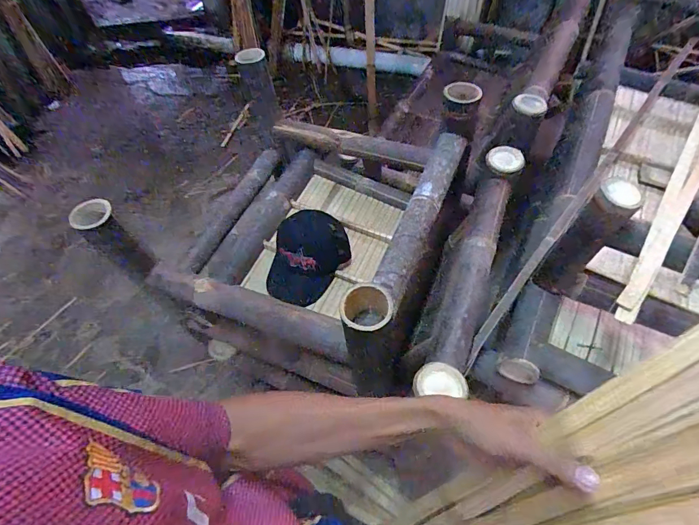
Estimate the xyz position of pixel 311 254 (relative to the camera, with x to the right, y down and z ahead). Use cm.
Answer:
(-9.7, -2.0, 97.2)

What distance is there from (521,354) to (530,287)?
0.162 m

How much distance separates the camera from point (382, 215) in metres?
1.071

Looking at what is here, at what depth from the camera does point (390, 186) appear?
1092 millimetres

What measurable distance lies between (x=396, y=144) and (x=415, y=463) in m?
0.826

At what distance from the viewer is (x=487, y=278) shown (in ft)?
2.576

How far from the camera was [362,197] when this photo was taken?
1.101m

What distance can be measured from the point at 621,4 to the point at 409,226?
6.109ft

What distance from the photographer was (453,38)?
1.713m

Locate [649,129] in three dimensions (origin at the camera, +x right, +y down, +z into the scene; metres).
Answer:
(0.895, -0.398, 1.155)

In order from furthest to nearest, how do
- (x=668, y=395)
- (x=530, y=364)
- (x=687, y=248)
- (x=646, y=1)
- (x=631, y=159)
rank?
1. (x=646, y=1)
2. (x=631, y=159)
3. (x=530, y=364)
4. (x=687, y=248)
5. (x=668, y=395)

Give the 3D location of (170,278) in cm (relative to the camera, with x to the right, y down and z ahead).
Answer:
(-38.4, 3.3, 82.9)

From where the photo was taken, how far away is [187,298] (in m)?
0.834

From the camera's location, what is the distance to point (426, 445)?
0.409 m

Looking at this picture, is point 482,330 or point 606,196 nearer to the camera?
point 606,196

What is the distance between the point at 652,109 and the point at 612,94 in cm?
13.5

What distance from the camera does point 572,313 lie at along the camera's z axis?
0.858 metres

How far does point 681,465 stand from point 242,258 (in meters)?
0.903

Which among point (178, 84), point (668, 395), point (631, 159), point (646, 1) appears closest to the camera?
point (668, 395)

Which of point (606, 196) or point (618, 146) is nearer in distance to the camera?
point (606, 196)

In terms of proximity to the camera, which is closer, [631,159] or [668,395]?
[668,395]

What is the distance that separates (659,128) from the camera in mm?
1156

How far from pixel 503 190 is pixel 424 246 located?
0.838ft
